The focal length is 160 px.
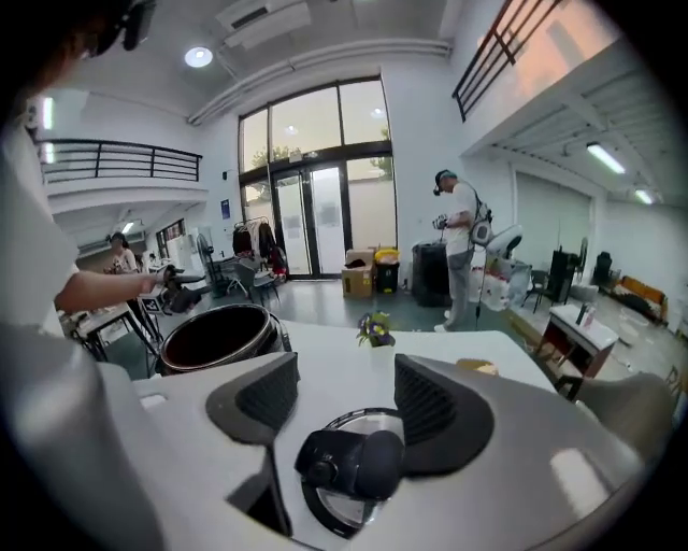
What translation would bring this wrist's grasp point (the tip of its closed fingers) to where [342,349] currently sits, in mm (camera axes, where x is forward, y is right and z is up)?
(394, 5, -185)

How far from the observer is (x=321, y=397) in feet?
1.090

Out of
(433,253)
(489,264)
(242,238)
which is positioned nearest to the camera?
(433,253)

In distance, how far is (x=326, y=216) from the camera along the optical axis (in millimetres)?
3135

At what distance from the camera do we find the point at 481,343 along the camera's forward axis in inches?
16.05

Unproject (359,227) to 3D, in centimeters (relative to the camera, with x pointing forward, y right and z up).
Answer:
(306.4, 32.0, 93.0)

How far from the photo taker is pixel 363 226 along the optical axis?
3.038m

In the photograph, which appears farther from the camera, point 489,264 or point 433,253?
point 489,264

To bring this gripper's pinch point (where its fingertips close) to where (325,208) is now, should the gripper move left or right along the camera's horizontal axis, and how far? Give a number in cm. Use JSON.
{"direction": "left", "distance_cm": 34.6}

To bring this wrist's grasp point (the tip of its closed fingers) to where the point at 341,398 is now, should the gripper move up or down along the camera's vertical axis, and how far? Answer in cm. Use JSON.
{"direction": "down", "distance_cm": 23.4}

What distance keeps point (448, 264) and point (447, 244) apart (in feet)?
0.581

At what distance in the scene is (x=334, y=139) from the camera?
2620mm

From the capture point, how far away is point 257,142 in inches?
113.32

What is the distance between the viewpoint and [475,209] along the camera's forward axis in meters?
1.104

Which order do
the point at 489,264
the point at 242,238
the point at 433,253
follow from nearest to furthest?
the point at 433,253 → the point at 489,264 → the point at 242,238

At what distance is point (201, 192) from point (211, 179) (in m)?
0.400

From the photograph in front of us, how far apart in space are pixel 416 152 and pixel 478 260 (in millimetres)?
2164

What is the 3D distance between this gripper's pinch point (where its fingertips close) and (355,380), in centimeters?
34.6

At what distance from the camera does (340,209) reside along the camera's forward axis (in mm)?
3035

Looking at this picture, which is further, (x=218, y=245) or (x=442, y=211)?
(x=218, y=245)

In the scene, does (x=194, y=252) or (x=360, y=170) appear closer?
(x=360, y=170)

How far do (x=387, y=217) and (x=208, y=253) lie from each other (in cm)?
365.4

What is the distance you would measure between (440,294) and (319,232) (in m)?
2.461

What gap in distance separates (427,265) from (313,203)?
2.438m

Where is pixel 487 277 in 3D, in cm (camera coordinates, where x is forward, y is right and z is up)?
(186.7, 205.3, -2.0)

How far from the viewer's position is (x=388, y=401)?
30.3 cm

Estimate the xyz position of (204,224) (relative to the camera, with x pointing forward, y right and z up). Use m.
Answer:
(3.429, -3.642, 1.354)
